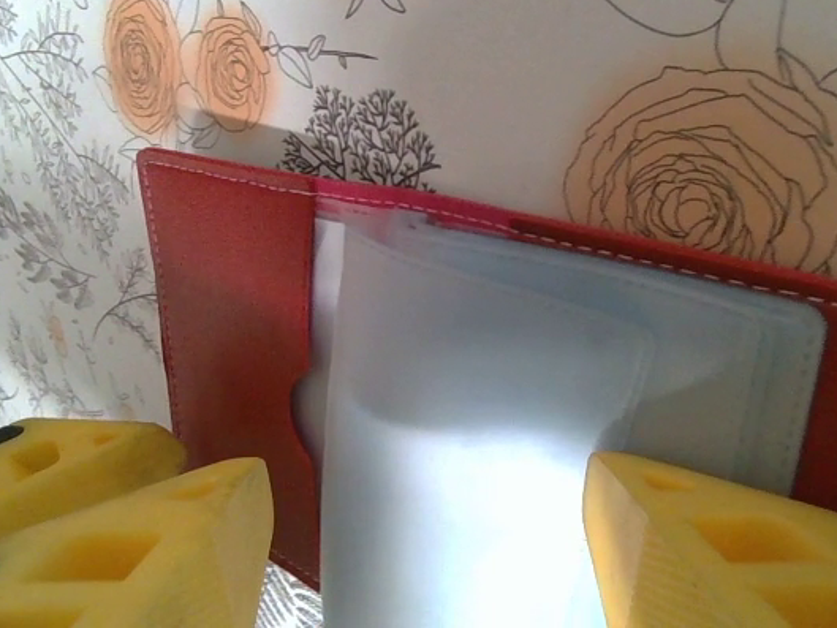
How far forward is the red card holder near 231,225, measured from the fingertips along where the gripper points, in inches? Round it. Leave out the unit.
2

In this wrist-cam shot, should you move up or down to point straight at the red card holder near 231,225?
up

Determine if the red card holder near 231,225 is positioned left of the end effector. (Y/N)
Y

